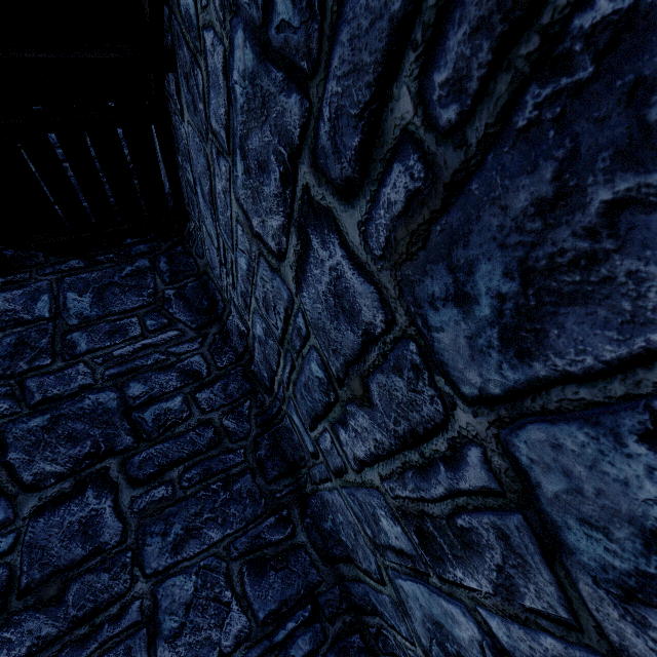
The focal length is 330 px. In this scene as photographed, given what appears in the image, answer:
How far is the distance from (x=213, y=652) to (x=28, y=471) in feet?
8.07

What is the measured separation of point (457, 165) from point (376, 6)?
18.7 inches

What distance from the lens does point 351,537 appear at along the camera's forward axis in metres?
2.86

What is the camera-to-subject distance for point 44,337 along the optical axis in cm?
388

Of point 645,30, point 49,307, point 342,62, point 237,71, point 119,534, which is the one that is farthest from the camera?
point 49,307

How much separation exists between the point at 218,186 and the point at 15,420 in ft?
10.7

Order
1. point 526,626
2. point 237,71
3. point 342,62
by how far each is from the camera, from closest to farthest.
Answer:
point 342,62
point 526,626
point 237,71

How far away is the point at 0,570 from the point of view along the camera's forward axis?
113 inches

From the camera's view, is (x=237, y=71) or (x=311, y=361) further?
(x=311, y=361)

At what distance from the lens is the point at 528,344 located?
0.81m

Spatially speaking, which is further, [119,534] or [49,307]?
[49,307]

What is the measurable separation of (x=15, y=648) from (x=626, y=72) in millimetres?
4792

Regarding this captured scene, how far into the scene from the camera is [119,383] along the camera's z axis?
383 centimetres

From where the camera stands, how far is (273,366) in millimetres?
3197

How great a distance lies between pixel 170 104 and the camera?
10.3ft

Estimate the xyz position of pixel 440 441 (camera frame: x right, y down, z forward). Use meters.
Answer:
(0.43, 0.43, 1.25)

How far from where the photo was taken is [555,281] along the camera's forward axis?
70cm

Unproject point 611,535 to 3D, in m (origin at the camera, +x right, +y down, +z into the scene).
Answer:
(0.68, 0.50, 0.79)

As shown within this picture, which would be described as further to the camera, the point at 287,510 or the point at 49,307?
the point at 49,307

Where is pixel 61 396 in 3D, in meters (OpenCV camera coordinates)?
(-2.95, 0.75, 3.63)

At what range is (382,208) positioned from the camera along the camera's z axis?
1.09 metres

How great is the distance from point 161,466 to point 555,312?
3.92 metres

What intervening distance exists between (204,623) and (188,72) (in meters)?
4.59
